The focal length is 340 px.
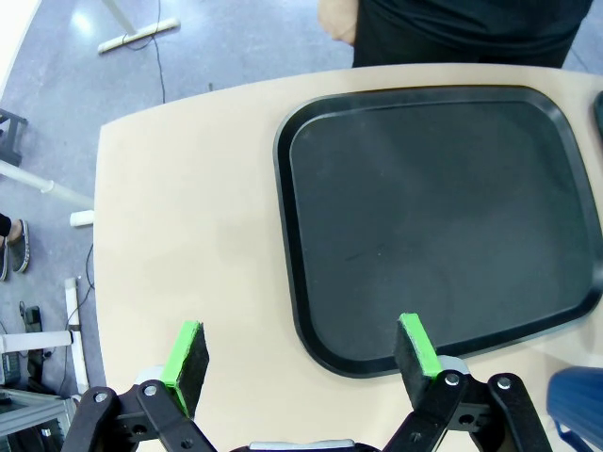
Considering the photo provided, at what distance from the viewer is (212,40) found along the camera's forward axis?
139.6 centimetres

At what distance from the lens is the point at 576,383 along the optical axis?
223 mm

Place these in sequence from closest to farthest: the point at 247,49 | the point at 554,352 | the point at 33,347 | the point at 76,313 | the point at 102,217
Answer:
1. the point at 554,352
2. the point at 102,217
3. the point at 33,347
4. the point at 76,313
5. the point at 247,49

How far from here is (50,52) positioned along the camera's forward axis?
1.564 meters

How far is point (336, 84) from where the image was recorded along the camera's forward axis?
0.339 meters

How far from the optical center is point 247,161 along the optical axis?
0.331m

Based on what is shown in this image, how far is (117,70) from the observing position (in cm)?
143.3

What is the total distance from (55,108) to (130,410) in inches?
79.53

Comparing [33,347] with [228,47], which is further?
[228,47]

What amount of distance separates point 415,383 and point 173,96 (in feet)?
5.018

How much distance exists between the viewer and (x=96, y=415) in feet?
0.249

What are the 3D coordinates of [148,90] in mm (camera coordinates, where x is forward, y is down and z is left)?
(1376, -654, 703)

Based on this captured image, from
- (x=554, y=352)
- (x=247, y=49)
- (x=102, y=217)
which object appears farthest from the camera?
(x=247, y=49)

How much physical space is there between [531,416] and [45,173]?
6.280 feet

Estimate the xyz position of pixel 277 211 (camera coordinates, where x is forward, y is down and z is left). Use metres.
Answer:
(0.319, -0.020, 0.022)

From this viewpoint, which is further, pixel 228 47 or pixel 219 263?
pixel 228 47

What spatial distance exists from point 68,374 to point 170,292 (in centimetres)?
136.3

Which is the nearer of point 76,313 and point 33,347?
point 33,347

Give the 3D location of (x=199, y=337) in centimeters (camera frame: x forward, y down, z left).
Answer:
(12.8, 4.2, 4.0)

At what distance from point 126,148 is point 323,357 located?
0.306 metres

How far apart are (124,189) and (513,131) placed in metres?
0.431

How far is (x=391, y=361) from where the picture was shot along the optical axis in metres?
0.279

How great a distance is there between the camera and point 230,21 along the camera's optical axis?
1.410 meters
